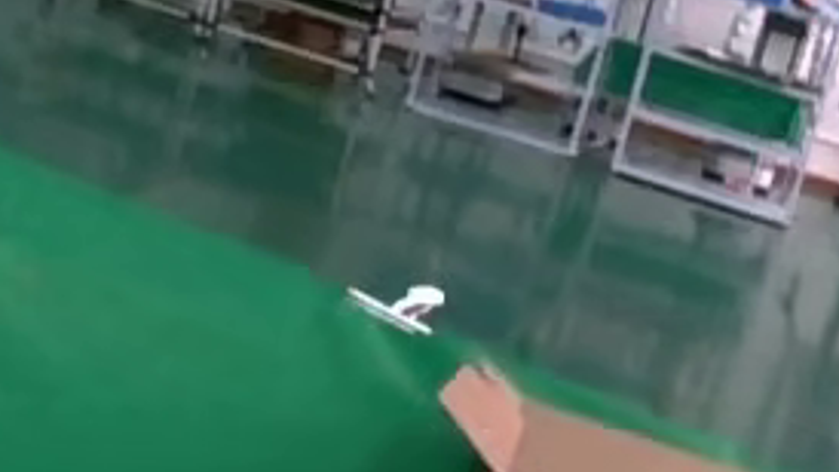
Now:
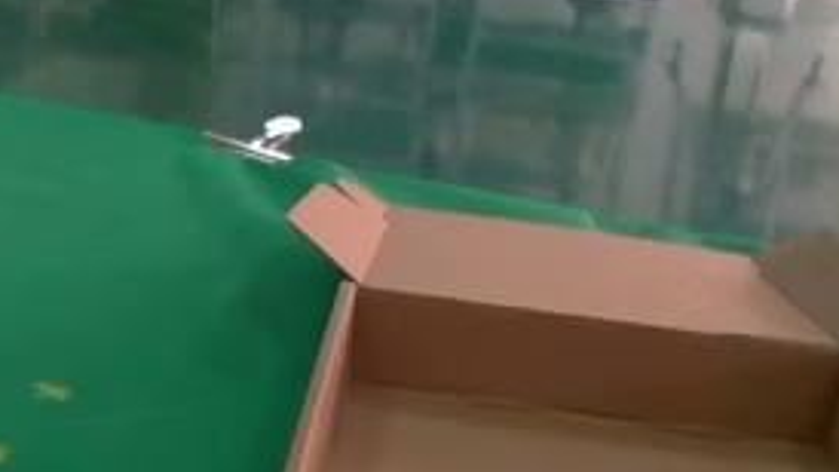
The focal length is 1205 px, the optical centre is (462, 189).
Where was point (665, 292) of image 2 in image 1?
out of view
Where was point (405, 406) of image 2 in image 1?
out of view
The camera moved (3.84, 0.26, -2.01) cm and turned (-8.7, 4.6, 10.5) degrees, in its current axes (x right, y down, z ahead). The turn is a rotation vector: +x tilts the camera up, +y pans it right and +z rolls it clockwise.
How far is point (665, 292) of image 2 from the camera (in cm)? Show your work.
In image 1: out of view, so can't triangulate
Estimated depth ≈ 61.6 cm
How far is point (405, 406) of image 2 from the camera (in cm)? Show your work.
In image 1: out of view, so can't triangulate
Estimated depth ≈ 55.4 cm
